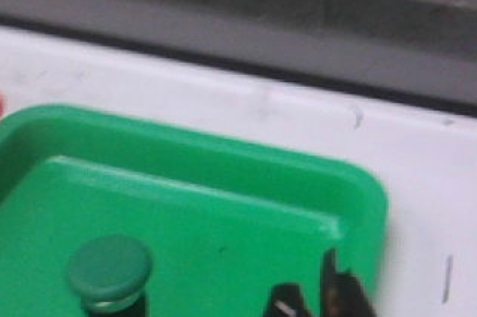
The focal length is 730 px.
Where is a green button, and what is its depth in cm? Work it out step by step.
Pixel: (109, 266)
Edges: (66, 275), (152, 263)
Apparent size = sqrt((152 - 66)**2 + (275 - 263)**2) = 87 px
Real size ~ 3.7 cm
Depth = focal length * real size / apparent size = 730 * 3.7 / 87 = 31.0 cm
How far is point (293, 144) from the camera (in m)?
0.530
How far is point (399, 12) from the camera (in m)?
0.526
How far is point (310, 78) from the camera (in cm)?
59.3
